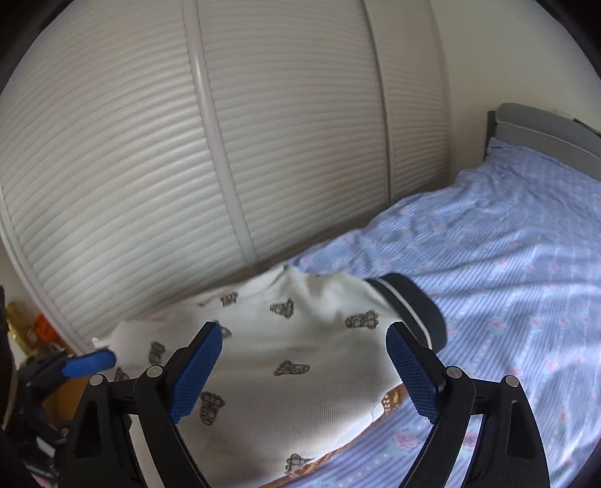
Of pixel <361, 247> and pixel <413, 325>, which has the smaller depth?
Answer: pixel <413, 325>
Measure the straight-line distance from pixel <184, 121> to pixel <369, 332>. Measure in inches.
Answer: around 30.3 inches
Between pixel <417, 329> and pixel <349, 179>, which is at greater depth?
Answer: pixel <349, 179>
please estimate depth for pixel <416, 164>
Measure in inches.
Answer: around 52.5 inches
Is pixel <184, 121> located more distant from the camera compared to pixel <369, 332>? True or false?
Answer: true
